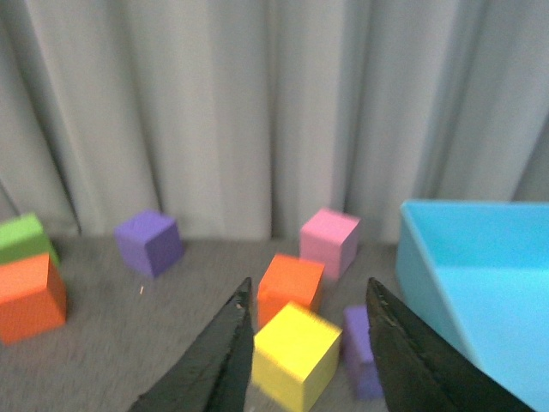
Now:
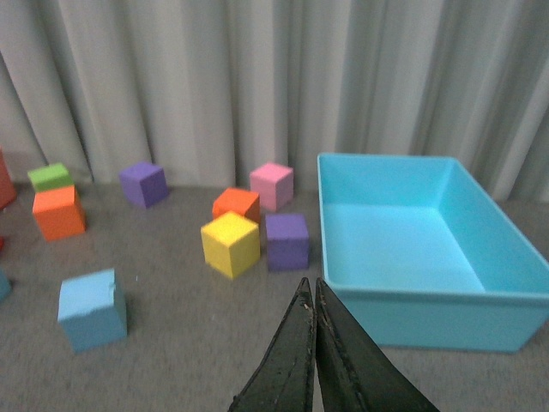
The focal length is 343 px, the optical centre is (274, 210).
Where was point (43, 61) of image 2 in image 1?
[3, 74]
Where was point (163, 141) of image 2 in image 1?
[174, 180]
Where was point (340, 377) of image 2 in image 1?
on the gripper
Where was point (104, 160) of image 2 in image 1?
[94, 208]
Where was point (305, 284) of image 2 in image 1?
on the gripper
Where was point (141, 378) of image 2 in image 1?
out of view
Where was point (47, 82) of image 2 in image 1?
[11, 104]
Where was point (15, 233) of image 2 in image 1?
out of view
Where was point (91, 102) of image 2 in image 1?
[74, 131]
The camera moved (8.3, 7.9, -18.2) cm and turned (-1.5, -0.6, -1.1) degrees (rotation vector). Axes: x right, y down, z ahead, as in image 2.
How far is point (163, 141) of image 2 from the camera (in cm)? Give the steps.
Same point in image 1: (174, 180)
Lens distortion: small
With the camera's turn undone = (174, 180) rotated by (1.5, 0.6, 1.1) degrees = (178, 169)
Parallax in y = 169 - 141 = 28 px
Pixels from centre = 169 - 210 = -41 px
Depth = (focal length * move down - pixels from centre * move ahead) / parallax = (343 * 7.9 - (-41) * (-18.2)) / 28 = (2709.7 - 746.2) / 28 = 1963.5 / 28 = 70.1 cm
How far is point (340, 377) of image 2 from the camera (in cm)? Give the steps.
Same point in image 1: it moves with the camera, so can't triangulate
Estimated depth ~ 6.7 cm
